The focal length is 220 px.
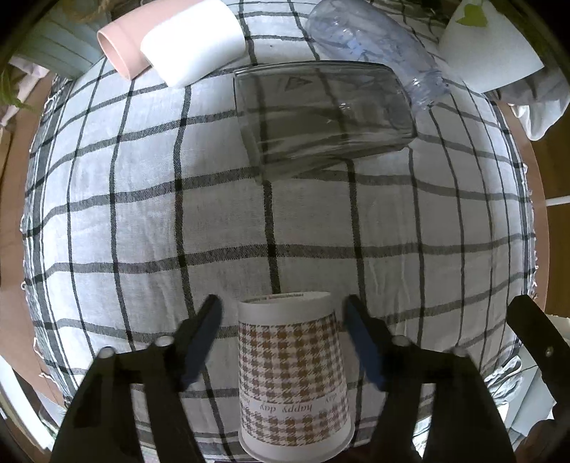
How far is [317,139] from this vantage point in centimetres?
9.0

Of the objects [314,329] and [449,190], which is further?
[449,190]

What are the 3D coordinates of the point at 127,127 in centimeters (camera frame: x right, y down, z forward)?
(-13.1, -9.7, 13.2)

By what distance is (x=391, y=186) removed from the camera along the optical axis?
0.485 ft

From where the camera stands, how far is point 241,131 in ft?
0.45

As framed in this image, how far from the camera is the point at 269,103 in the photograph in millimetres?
79

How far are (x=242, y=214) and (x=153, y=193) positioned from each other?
0.07m

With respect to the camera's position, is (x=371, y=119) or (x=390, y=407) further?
(x=371, y=119)

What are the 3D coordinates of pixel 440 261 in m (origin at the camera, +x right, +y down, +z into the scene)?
(0.134, 0.016, 0.150)

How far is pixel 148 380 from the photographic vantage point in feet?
0.17

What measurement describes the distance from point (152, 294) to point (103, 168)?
0.374 ft

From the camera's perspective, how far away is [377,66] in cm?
8.1

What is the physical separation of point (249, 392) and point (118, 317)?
0.395 feet

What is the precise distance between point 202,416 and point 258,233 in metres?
0.16

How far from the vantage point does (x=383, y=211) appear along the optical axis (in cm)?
14.7

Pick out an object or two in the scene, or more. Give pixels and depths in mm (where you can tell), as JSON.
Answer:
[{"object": "paper cup", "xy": [293, 378], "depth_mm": 83}, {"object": "white plant pot", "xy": [488, 43]}, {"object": "clear bluish cup", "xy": [374, 46]}, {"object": "checked cloth", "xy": [143, 221], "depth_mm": 133}, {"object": "pink-and-white cup", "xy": [178, 39]}, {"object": "smoky clear cup", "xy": [321, 118]}]

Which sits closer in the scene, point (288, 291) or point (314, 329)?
point (314, 329)

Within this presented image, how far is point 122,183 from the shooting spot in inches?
5.15
